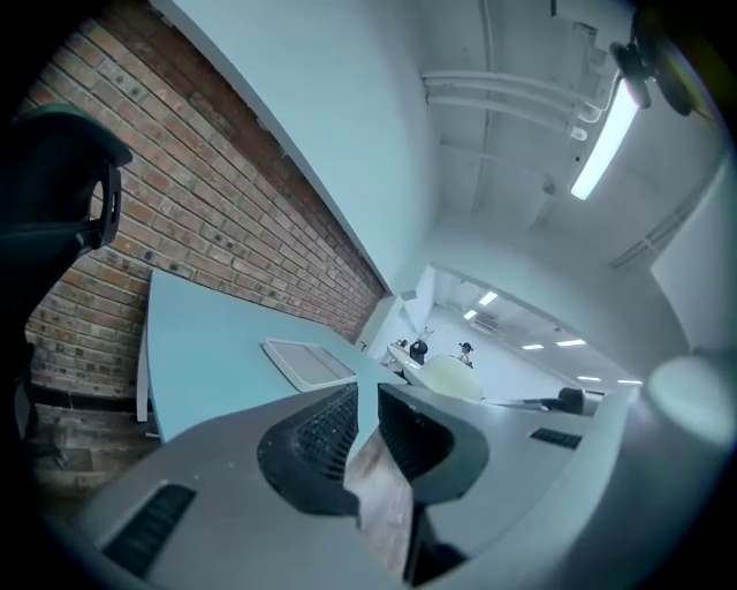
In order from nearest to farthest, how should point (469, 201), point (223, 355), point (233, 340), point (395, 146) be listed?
point (223, 355) < point (233, 340) < point (395, 146) < point (469, 201)

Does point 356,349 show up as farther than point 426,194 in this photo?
No

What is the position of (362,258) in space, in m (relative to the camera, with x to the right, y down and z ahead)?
(-0.066, -0.348, 1.560)

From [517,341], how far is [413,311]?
4.35 m

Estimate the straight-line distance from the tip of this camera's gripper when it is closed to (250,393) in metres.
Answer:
0.34

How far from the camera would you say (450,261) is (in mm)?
2291

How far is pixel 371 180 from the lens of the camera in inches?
39.07

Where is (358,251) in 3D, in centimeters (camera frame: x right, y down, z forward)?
(-9.2, -38.8, 146.5)

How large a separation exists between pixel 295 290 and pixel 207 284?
0.52m

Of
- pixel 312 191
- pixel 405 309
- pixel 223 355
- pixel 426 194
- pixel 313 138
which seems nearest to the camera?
pixel 223 355

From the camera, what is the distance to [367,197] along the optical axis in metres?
1.04

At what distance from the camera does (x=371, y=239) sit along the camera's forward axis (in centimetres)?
128.6

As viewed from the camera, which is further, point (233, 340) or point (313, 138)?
point (313, 138)

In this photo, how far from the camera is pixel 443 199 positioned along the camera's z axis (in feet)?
7.88

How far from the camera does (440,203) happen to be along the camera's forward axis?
91.22 inches

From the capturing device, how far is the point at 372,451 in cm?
124.2

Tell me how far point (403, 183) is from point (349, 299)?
1155 mm

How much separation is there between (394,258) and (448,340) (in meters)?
5.06

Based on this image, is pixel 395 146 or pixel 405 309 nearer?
pixel 395 146

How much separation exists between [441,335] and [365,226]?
569.0 centimetres

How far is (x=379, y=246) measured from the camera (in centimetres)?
142.9

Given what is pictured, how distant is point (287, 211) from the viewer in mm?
788

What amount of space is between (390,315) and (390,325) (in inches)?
11.11

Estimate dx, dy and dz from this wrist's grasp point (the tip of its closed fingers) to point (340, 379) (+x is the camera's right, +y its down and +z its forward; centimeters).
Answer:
(-10.6, 22.5, 43.7)

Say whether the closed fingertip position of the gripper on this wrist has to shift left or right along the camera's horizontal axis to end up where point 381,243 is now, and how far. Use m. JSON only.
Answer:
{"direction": "right", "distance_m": 0.098}

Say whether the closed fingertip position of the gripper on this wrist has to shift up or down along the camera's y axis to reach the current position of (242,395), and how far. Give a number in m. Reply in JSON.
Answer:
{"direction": "down", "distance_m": 0.137}

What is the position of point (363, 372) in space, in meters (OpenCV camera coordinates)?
(-0.030, 0.377, 0.819)
